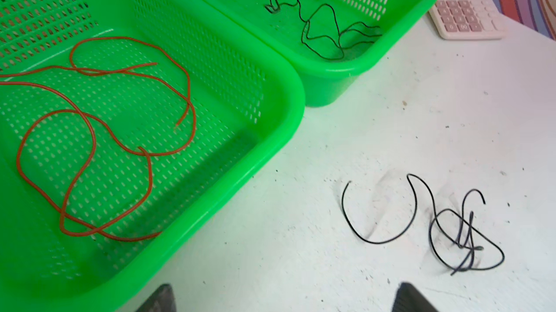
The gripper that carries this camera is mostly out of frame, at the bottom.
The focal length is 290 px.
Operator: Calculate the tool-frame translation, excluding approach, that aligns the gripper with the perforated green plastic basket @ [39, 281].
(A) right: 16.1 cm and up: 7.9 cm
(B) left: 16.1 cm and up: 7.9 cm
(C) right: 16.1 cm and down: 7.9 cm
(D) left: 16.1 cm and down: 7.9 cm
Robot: (D) left: 16.1 cm and down: 7.9 cm
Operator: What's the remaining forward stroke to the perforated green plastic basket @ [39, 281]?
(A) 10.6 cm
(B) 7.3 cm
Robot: (B) 7.3 cm
